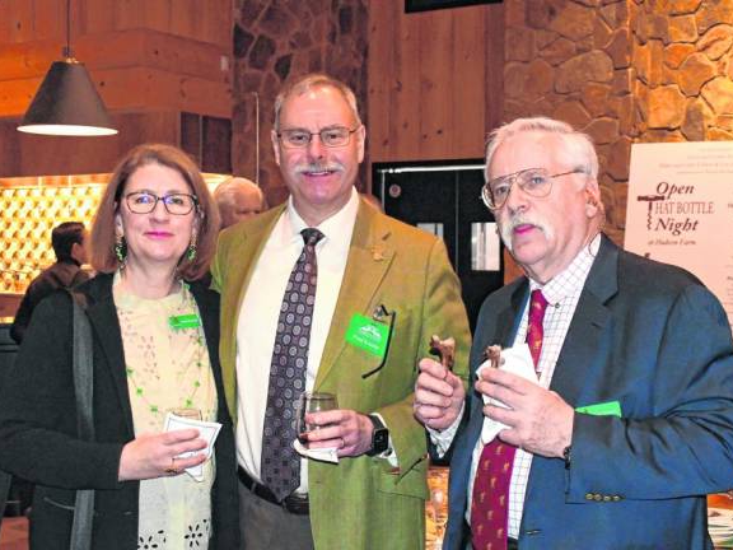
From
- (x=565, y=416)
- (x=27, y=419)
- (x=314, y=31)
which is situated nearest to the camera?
(x=565, y=416)

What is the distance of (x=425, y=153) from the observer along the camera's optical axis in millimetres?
9305

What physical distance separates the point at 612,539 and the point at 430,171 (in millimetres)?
7381

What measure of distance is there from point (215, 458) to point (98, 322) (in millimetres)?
488

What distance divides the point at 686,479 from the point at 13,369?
168 centimetres

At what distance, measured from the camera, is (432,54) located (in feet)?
30.4

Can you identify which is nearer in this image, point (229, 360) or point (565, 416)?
point (565, 416)

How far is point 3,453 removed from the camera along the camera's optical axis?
101 inches

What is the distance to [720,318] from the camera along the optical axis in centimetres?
216

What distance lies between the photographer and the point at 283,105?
3.04 metres

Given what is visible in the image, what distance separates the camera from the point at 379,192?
9.65 meters

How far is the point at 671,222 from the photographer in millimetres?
6594

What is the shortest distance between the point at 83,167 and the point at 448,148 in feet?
11.9

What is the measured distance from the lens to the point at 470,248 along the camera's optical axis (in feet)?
30.2

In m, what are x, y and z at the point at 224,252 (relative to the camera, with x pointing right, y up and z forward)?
(-0.45, 0.07, 3.23)

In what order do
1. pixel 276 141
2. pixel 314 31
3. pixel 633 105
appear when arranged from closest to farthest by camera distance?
pixel 276 141 < pixel 633 105 < pixel 314 31

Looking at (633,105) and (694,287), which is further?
(633,105)

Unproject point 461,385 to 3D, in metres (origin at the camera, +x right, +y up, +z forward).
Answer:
(0.24, -0.28, 2.58)

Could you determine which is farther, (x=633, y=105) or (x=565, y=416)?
(x=633, y=105)

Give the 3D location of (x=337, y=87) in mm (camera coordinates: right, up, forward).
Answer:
(-86, 567, 3049)

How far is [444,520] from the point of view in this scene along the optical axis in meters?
2.94

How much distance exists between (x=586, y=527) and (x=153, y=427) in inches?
45.4

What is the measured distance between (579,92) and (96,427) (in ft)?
18.4
